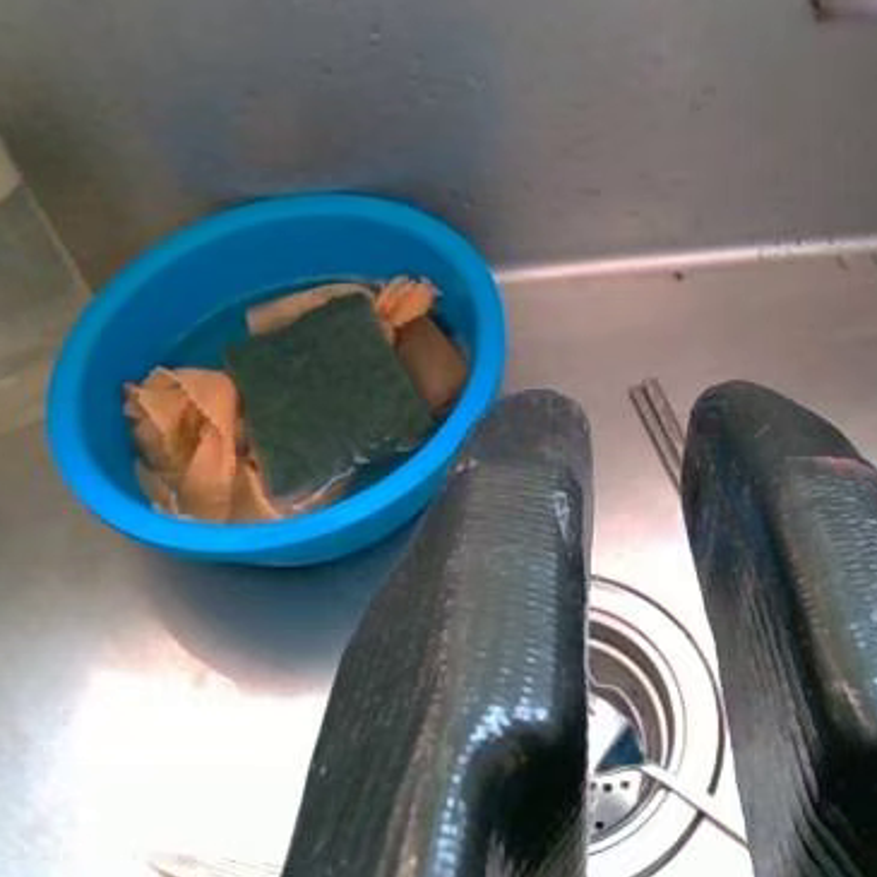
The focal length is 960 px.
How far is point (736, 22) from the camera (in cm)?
35.1
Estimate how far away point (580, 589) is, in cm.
6.8
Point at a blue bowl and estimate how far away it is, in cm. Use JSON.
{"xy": [169, 311], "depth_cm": 38.5}
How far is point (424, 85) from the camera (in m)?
0.363
